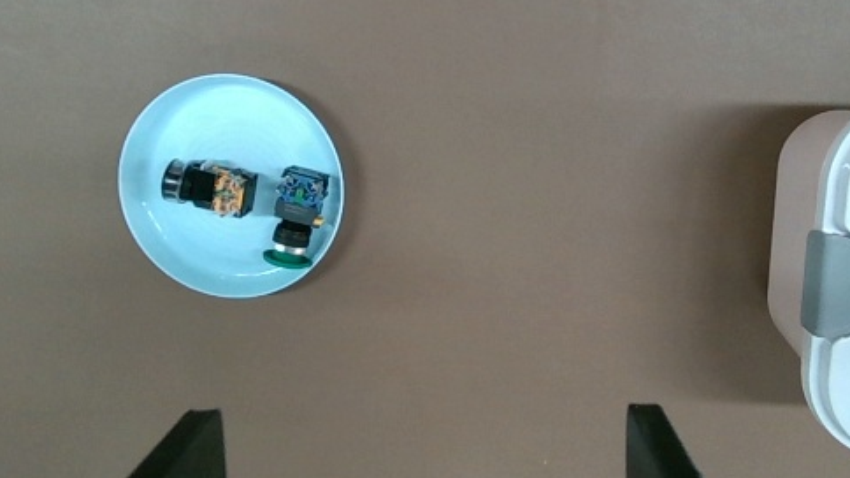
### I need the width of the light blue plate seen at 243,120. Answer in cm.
18.4 centimetres

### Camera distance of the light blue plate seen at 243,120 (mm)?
556 millimetres

